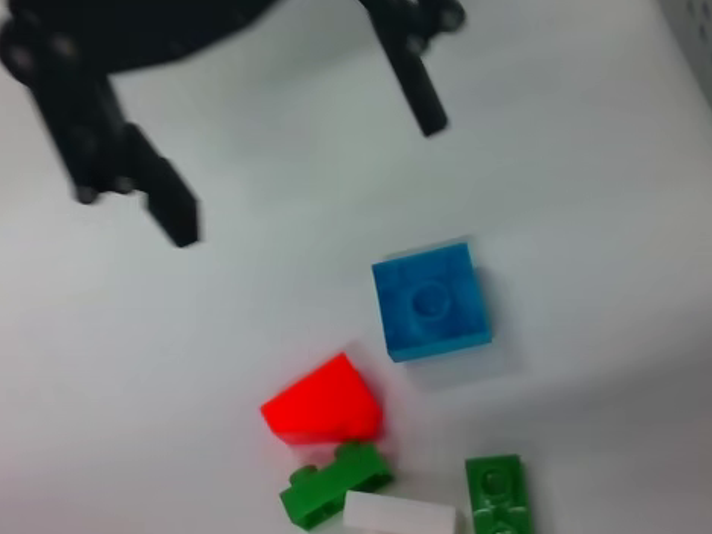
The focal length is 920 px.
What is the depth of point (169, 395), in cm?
30.6
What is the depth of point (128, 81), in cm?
37.5
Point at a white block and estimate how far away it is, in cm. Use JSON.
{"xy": [422, 527], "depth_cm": 25.2}
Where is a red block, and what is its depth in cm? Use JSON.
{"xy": [328, 407], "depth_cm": 27.6}
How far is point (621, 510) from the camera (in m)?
0.252
